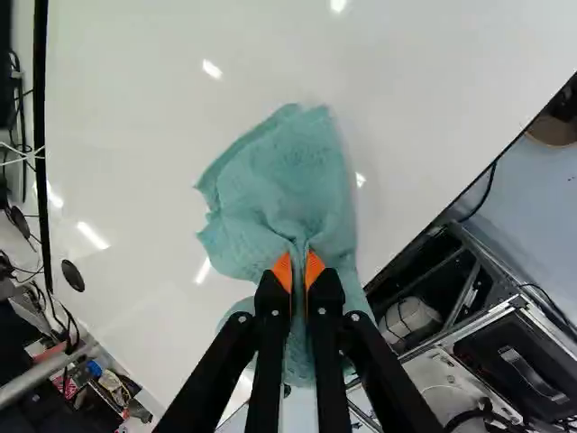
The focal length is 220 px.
Give me the depth of the point at x=223, y=138. In cm, please.

24.6

please estimate depth for the point at x=258, y=105
In cm, please.

22.0

Which of the point at x=109, y=279 and the point at x=362, y=149 is at the greater distance from the camera?

point at x=109, y=279

Give me the depth of the point at x=174, y=198. In cm, please.

30.3

How much depth separates the point at x=312, y=105 from the point at x=482, y=235 in cm?

63.6

